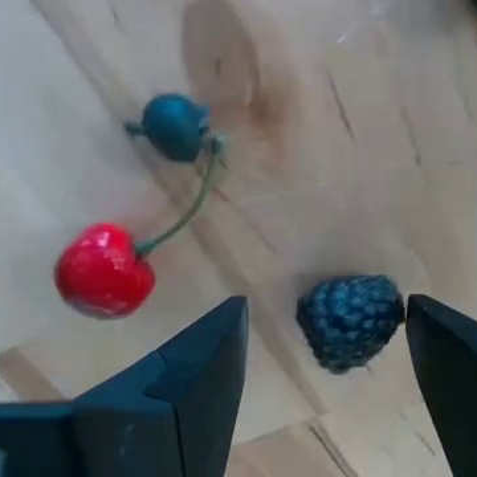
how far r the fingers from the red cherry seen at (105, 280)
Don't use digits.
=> six centimetres
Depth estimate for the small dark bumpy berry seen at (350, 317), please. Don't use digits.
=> ten centimetres
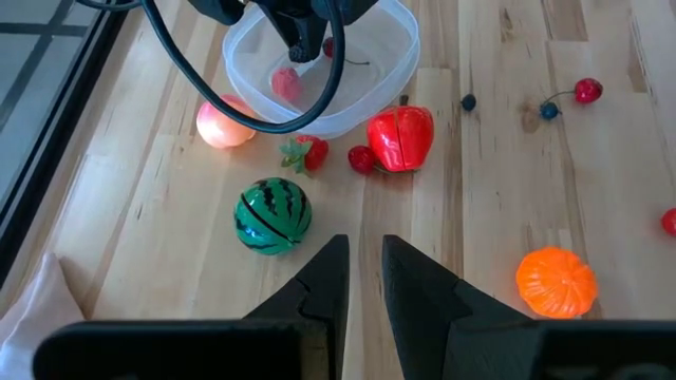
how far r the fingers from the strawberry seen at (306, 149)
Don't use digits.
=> twenty-one centimetres
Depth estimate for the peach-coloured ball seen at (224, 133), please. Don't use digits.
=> thirty-one centimetres
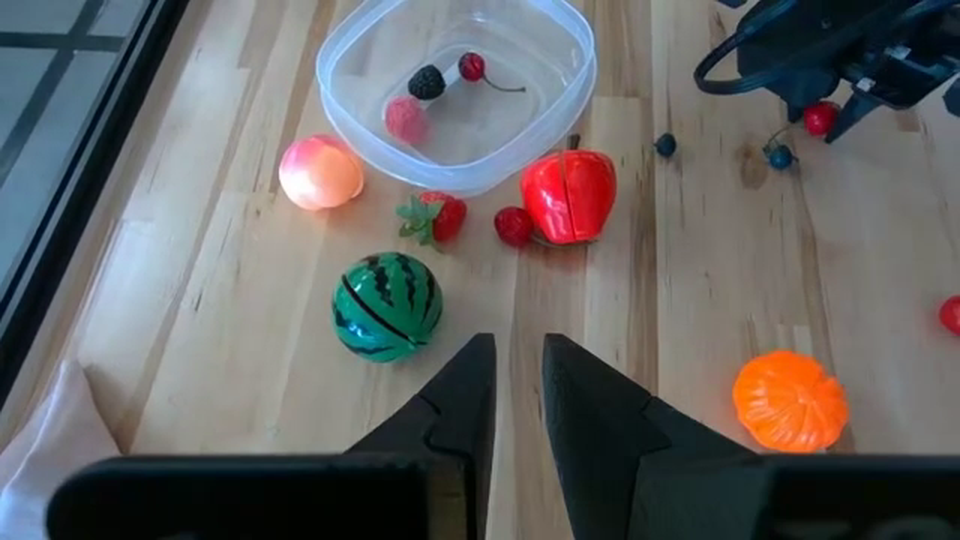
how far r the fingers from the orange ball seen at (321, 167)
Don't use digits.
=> twenty-five centimetres
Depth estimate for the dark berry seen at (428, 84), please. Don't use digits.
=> thirty-five centimetres
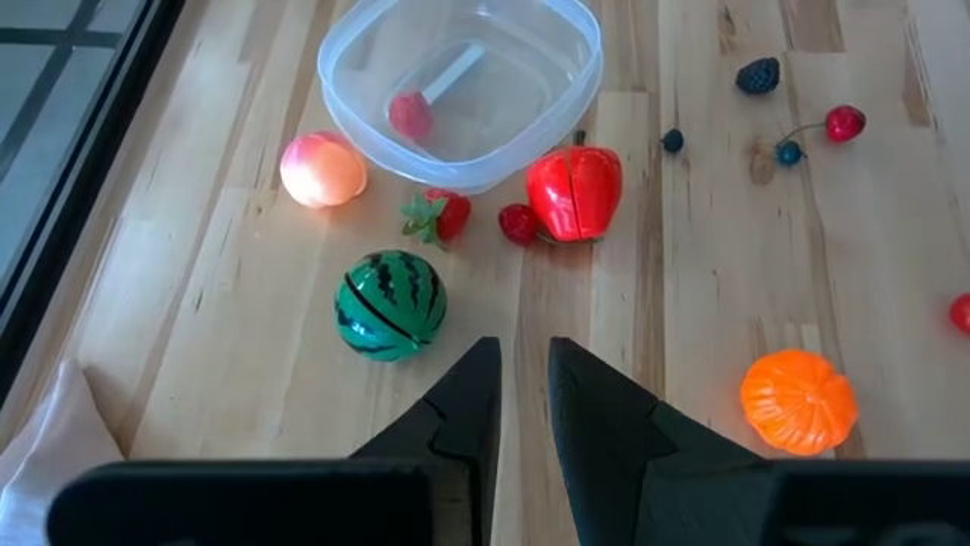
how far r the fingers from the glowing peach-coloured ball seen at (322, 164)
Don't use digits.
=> twenty-five centimetres
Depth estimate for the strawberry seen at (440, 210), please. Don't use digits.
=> thirty centimetres
